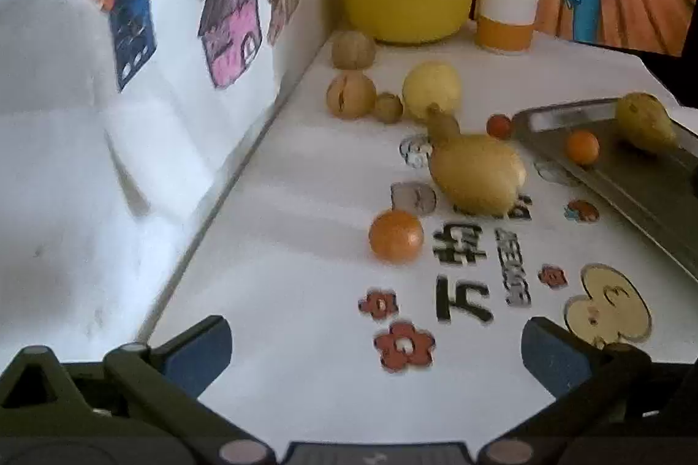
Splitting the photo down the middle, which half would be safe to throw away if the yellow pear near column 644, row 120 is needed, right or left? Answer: left
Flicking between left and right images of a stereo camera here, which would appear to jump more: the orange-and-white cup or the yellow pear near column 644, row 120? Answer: the yellow pear
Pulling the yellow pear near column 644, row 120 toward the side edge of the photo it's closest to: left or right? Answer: right
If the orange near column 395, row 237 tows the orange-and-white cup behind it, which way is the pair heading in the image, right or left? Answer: left
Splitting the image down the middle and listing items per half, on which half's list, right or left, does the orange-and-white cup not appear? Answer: left
